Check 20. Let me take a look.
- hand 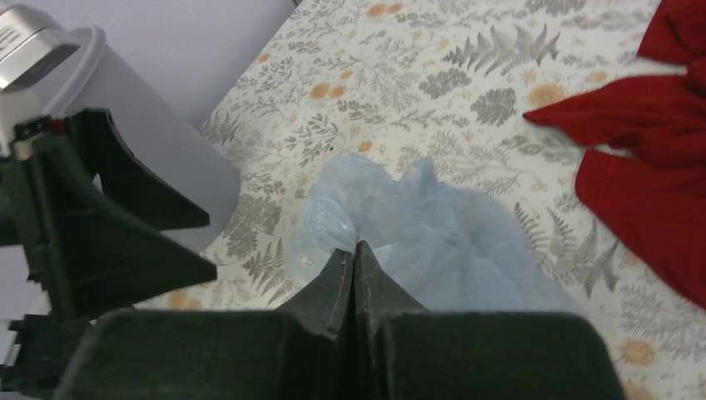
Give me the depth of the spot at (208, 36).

around 73.5 centimeters

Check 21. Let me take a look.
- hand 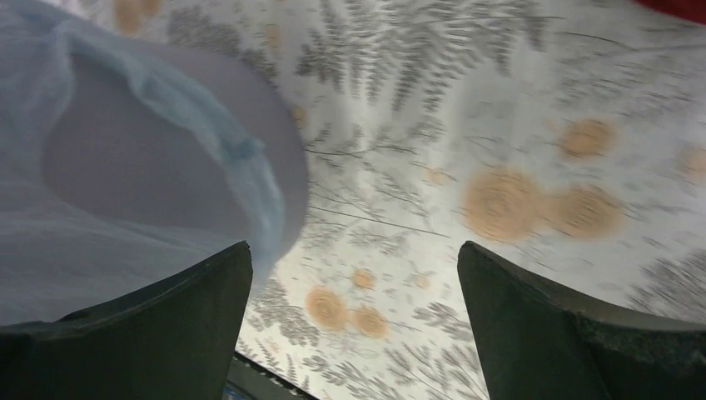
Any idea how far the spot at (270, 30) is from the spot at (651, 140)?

around 23.7 centimeters

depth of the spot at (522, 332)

around 9.1 centimeters

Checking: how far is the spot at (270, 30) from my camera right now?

around 25.5 centimeters

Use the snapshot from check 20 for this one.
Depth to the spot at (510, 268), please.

around 32.7 centimeters

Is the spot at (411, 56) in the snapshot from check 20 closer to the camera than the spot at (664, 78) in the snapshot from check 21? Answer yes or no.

no

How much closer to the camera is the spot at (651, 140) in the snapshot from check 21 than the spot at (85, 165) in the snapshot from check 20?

8.7 centimeters

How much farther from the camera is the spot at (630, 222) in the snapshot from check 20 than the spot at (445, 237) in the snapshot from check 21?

8.6 centimeters

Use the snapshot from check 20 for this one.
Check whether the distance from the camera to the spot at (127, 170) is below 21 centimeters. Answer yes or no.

no

